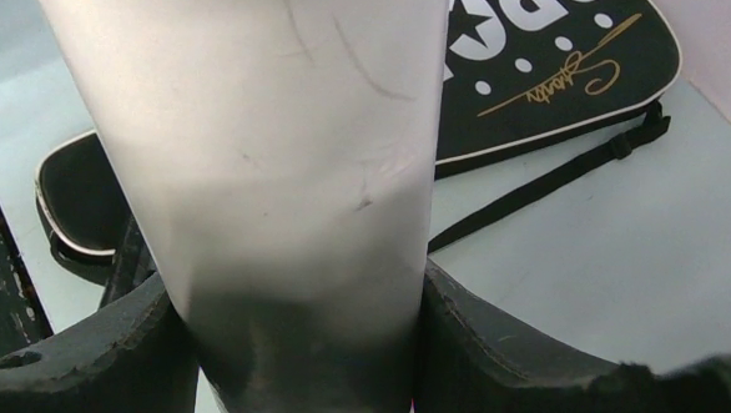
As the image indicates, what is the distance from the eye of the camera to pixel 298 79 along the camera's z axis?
63 mm

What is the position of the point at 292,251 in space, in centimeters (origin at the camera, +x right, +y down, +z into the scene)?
(-1.1, 0.7, 7.9)

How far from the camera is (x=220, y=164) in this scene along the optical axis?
6.8cm

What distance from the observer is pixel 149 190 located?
7.4 centimetres

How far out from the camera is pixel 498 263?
1.559ft

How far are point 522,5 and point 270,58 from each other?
62.0cm

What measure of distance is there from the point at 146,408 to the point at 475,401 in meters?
0.05

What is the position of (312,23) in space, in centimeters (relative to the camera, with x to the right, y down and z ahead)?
(-0.6, -2.1, 6.0)

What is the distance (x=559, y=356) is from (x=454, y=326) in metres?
0.02

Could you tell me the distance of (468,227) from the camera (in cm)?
48.0

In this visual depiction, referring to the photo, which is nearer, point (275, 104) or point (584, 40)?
point (275, 104)

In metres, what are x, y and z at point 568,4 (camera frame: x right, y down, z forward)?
(0.230, -0.232, 0.636)

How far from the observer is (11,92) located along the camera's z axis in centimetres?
41.6

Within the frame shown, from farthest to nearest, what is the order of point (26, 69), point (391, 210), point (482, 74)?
point (482, 74), point (26, 69), point (391, 210)

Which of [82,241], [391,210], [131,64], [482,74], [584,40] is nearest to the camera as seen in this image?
[131,64]

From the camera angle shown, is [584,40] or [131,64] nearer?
[131,64]

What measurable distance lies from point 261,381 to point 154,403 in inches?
0.77

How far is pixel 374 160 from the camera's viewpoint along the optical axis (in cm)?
7.5

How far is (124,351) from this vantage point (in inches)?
3.05

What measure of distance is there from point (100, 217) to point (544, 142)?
1.328ft

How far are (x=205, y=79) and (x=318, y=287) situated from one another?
3.8cm

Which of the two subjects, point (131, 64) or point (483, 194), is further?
point (483, 194)

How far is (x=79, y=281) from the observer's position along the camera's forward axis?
1.208ft
